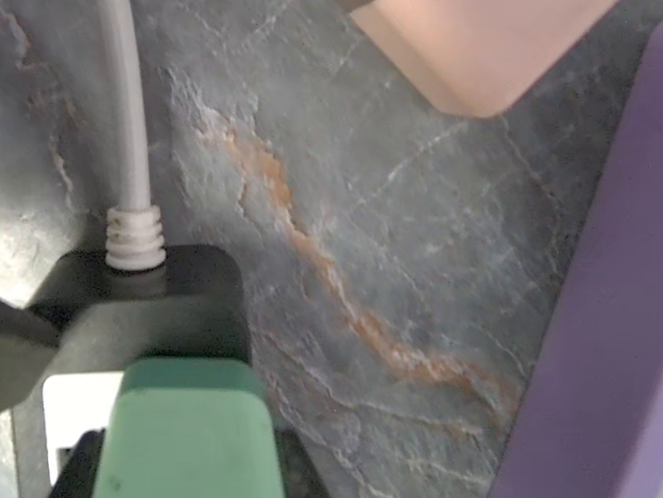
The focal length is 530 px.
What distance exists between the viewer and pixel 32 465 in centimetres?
10.4

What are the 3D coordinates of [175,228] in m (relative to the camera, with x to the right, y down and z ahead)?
(-0.038, -0.004, 0.128)

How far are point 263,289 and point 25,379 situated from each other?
2.44 inches

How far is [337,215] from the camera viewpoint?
0.448 feet

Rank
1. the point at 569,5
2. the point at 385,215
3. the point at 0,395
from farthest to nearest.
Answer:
the point at 385,215, the point at 569,5, the point at 0,395

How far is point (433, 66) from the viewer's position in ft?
0.361

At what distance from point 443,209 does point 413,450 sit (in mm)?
59

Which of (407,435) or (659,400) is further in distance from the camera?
(407,435)

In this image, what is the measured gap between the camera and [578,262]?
15.0 cm

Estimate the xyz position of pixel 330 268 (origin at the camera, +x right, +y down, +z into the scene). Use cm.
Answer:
(-0.1, 0.4, 14.0)

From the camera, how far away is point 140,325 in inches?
3.96

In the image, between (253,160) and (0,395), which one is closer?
(0,395)

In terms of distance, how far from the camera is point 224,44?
4.73 inches

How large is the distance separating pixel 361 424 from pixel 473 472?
3.1 centimetres

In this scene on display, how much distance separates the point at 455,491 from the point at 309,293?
62 millimetres

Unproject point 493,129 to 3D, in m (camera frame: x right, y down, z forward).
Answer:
(0.037, -0.027, 0.140)

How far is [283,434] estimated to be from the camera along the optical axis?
0.098m

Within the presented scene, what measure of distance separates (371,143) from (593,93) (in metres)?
0.052

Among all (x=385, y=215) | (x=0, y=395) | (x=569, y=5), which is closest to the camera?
(x=0, y=395)

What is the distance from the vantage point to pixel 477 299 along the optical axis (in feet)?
0.491

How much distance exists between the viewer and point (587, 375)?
14.1 centimetres

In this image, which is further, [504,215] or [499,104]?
[504,215]

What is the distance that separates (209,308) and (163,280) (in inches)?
0.51
